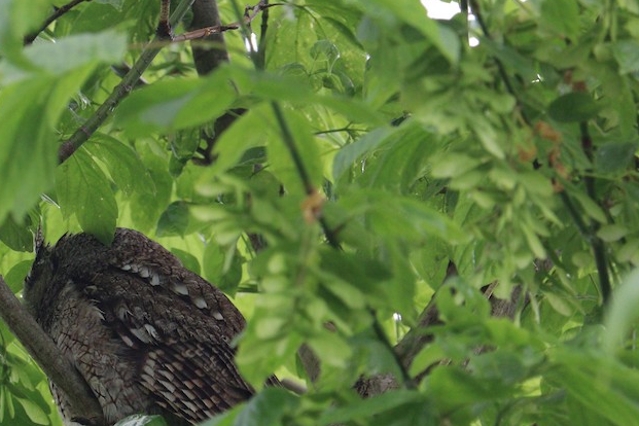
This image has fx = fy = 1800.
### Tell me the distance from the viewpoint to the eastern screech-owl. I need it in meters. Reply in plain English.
From where the picture was taken, the eastern screech-owl is about 1.21 metres away.

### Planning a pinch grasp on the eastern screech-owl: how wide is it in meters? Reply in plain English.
The real width of the eastern screech-owl is roughly 0.13 metres.

